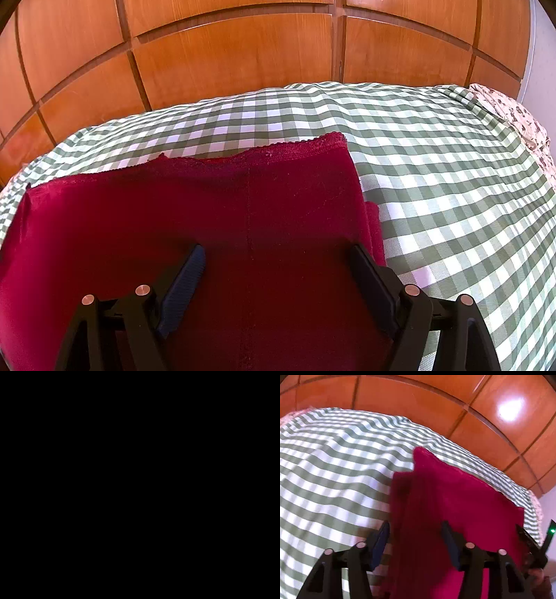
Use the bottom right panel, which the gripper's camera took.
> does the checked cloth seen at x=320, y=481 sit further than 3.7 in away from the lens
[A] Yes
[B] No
A
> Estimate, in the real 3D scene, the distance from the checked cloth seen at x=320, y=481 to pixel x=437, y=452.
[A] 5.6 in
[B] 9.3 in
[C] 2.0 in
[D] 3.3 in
B
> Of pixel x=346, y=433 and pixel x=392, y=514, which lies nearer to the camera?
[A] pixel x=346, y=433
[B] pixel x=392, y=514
B
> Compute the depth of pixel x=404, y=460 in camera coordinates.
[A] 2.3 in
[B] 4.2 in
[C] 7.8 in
C
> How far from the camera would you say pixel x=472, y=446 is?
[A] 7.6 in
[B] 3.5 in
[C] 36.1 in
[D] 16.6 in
D
